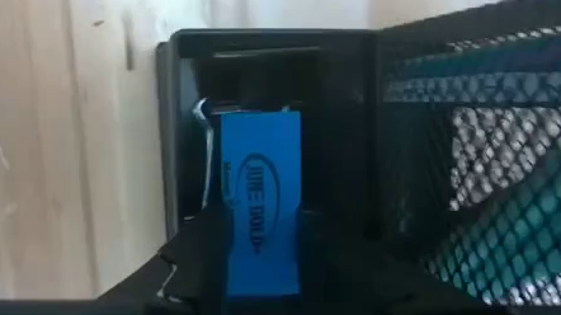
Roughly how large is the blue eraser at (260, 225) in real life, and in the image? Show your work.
Actual size ≈ 4.6 cm
Endpoints: (260, 113), (260, 296)
Apparent size = 296 - 113 = 183 px
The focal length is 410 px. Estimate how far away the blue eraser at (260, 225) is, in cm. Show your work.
Depth = focal length × actual size / apparent size = 410 × 4.6 / 183 = 10.3 cm
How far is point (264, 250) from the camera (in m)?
0.104
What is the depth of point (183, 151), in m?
0.121
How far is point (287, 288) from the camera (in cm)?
10.4
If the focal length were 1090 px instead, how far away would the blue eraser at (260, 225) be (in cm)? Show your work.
Depth = focal length × actual size / apparent size = 1090 × 4.6 / 183 = 27.4 cm
